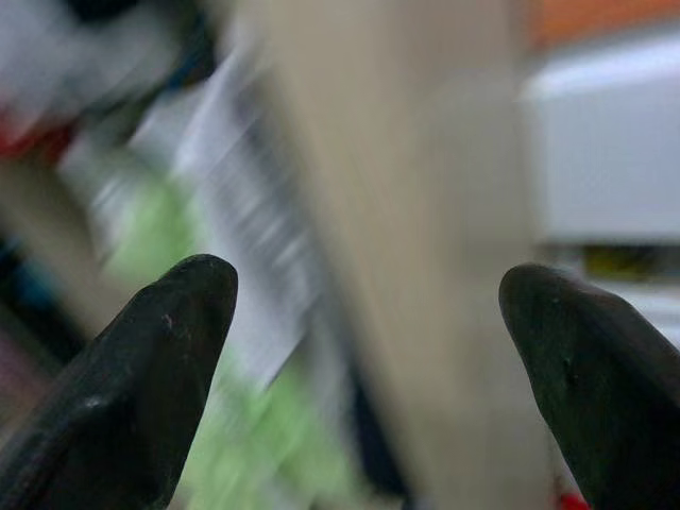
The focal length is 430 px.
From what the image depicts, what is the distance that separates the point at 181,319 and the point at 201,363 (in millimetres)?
12

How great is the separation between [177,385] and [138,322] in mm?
12

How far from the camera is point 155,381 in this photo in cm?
6.2

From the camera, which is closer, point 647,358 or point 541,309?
point 647,358

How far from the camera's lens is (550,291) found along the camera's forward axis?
0.079 metres

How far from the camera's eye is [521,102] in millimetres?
344

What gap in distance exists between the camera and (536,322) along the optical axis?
0.273ft

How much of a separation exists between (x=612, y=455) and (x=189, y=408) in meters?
0.067

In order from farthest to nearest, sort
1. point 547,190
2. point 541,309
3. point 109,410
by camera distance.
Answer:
point 547,190 > point 541,309 > point 109,410

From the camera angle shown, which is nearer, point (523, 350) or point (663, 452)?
point (663, 452)

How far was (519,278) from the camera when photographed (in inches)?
3.64

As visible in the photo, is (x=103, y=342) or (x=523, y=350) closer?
(x=103, y=342)

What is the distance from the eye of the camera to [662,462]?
0.055 metres

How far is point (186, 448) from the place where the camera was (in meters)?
0.074

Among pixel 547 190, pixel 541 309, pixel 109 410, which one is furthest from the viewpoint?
pixel 547 190

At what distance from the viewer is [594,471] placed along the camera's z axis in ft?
0.221

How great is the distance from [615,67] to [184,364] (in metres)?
0.361

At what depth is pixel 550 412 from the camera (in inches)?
3.18

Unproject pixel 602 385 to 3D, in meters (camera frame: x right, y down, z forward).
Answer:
(0.040, 0.020, 0.065)

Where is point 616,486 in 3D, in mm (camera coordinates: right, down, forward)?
(40, 34, 63)

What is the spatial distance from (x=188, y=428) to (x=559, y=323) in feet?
0.218

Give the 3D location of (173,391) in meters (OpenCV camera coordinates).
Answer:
(-0.026, 0.021, 0.067)
